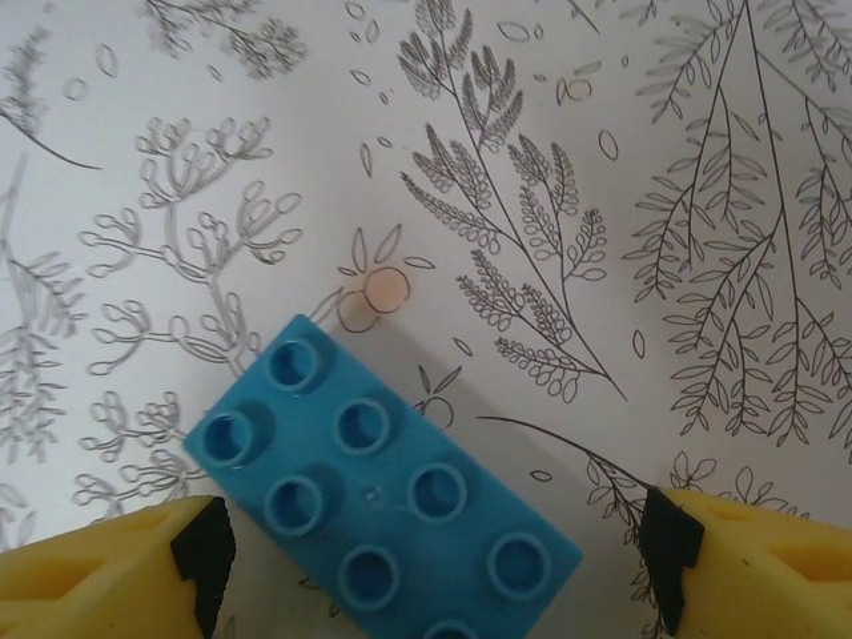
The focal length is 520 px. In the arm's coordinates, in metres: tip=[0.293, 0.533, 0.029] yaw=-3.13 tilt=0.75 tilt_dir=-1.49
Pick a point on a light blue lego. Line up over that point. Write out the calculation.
Light blue lego: pixel (380, 511)
Where the gripper would land: (436, 517)
Gap right in the image ≈ -0.009 m
Gap up in the image ≈ 0.001 m
Image right, in the arm's axes = (cos(yaw), sin(yaw)) = (cos(-3.13), sin(-3.13)) = (-1.000, -0.012)
Image up, in the arm's axes = (-sin(yaw), cos(yaw)) = (0.012, -1.000)
Move = gap right × image right + gap up × image up = -0.009 × (-1.000, -0.012) + 0.001 × (0.012, -1.000) = (0.009, -0.001) m
New position = tip + move = (0.293, 0.533) + (0.009, -0.001) = (0.302, 0.532) m
Distance to move = √(0.009² + (-0.001)²) = 0.009 m
Already lined up (within 0.02 m)? 0.009 < 0.02, so yes
